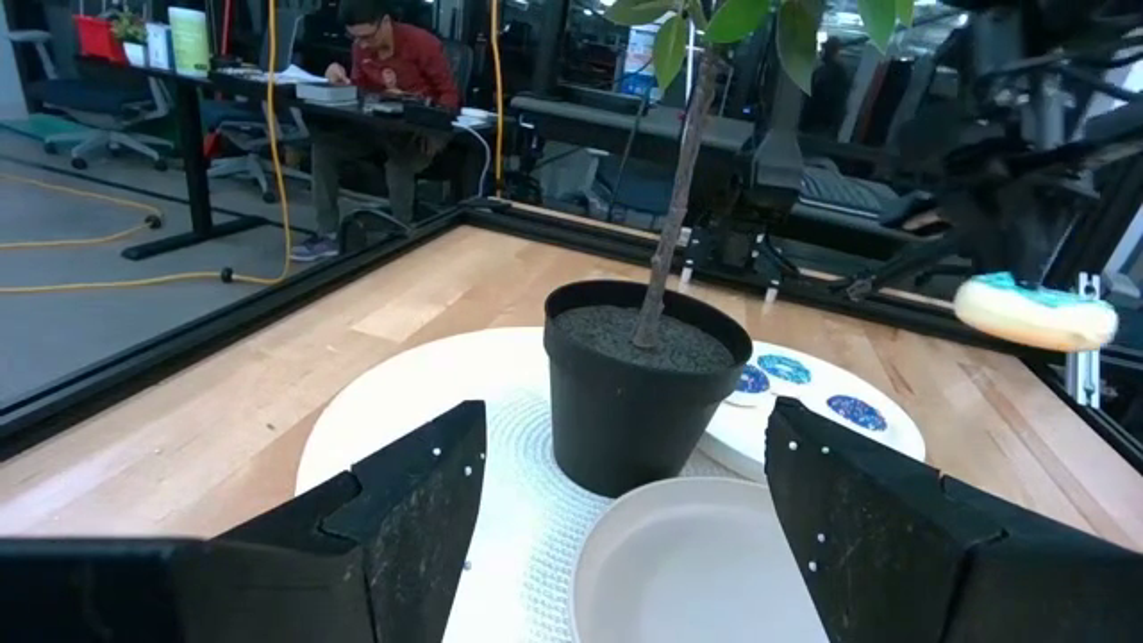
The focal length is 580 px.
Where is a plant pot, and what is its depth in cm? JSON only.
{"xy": [643, 384], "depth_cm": 29.0}
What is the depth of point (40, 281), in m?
2.08
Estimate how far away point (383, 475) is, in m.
0.07
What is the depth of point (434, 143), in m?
2.02
